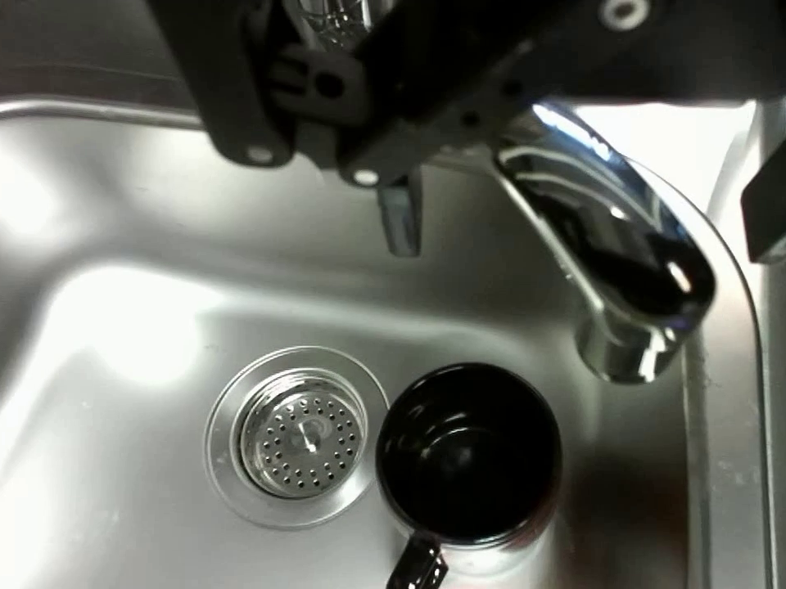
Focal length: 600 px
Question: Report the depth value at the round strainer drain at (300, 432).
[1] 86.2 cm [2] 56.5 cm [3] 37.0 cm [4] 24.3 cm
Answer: [3]

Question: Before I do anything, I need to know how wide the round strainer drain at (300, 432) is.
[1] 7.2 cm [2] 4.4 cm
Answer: [1]

